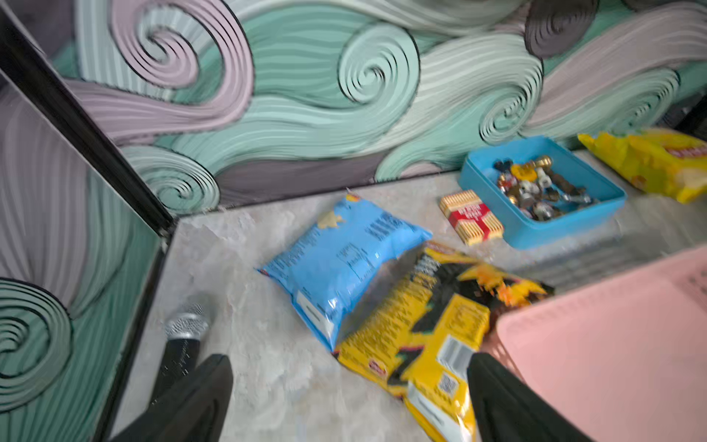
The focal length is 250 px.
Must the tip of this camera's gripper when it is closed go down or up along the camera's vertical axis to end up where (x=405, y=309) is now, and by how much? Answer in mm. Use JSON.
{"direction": "down", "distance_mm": 43}

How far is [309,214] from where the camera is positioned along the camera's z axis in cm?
47.9

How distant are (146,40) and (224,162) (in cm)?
18.5

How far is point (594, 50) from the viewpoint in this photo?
0.447 metres

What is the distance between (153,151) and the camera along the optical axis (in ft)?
1.386

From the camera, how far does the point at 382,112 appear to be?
46.7 centimetres

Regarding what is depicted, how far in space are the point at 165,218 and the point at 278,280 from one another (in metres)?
0.317

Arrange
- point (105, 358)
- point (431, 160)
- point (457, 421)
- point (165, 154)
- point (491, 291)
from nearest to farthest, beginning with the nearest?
point (457, 421) → point (491, 291) → point (105, 358) → point (165, 154) → point (431, 160)

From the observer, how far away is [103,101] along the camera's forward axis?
0.358 m

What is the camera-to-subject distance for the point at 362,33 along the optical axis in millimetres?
378

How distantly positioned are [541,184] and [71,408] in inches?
31.12

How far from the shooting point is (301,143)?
1.562 feet

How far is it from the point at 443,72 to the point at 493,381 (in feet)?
1.578

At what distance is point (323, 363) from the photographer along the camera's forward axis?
0.318 meters

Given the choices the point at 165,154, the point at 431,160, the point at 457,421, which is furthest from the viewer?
the point at 431,160

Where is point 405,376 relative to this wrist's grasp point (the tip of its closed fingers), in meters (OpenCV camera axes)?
(0.058, 0.093, 0.156)

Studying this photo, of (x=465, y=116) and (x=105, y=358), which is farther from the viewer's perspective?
(x=465, y=116)

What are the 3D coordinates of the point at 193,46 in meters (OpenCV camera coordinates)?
(-0.214, -0.232, 0.343)

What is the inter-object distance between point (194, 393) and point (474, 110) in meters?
0.574

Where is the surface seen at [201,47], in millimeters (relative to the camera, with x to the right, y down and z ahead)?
(-206, -231, 345)

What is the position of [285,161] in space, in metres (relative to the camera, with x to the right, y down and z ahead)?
(-0.125, -0.118, 0.491)

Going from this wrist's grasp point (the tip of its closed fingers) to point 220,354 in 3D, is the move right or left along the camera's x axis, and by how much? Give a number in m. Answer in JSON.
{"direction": "left", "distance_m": 0.048}

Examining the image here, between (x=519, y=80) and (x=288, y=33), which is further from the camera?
(x=519, y=80)

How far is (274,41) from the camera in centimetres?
35.9

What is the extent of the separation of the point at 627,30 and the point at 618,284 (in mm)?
444

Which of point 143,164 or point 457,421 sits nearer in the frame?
point 457,421

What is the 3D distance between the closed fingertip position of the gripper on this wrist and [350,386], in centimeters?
24.5
